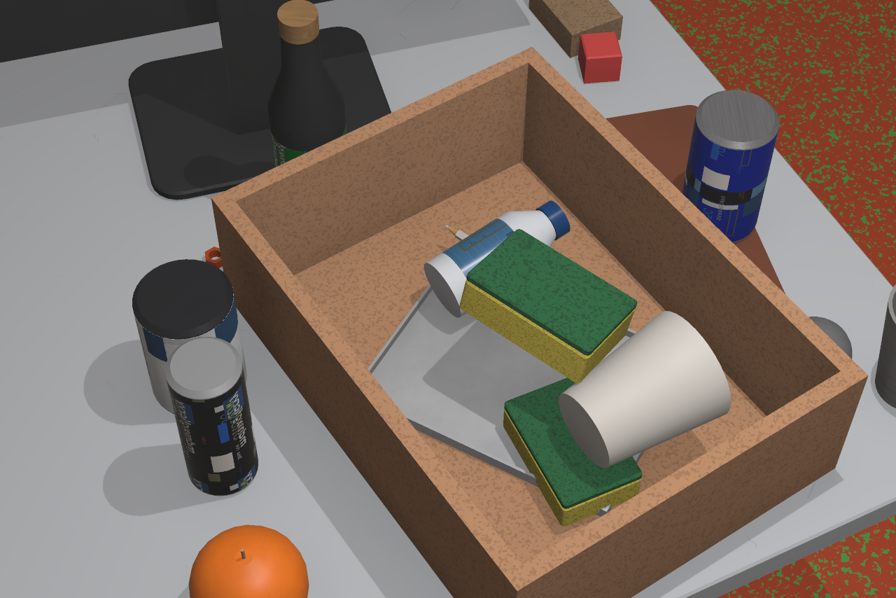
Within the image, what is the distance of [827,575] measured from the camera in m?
1.857

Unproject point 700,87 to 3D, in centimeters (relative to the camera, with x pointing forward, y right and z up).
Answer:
(146.5, 23.0, 19.2)

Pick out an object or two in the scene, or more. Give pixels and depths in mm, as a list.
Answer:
- can [731,160]: 1265 mm
- nut [213,254]: 1336 mm

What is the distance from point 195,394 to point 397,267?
284 millimetres

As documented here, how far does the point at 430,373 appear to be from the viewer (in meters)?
1.258

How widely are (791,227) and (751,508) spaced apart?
0.298 metres

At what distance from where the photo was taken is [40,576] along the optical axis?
3.785ft

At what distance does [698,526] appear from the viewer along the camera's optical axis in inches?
44.34

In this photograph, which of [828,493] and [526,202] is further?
[526,202]

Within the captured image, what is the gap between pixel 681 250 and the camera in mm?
1235

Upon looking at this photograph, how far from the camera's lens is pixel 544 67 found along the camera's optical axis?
4.290ft

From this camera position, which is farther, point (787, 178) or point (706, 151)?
point (787, 178)

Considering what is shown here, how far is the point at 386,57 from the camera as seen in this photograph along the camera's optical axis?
1489 mm

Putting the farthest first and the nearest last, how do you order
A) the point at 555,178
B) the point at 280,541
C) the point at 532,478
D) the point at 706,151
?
the point at 555,178
the point at 706,151
the point at 532,478
the point at 280,541

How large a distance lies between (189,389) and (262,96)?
37.6cm

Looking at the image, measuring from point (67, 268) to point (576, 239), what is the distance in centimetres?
42.4

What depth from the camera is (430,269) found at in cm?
126.6

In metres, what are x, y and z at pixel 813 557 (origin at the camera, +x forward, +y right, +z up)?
(1.872, 0.425, -0.300)
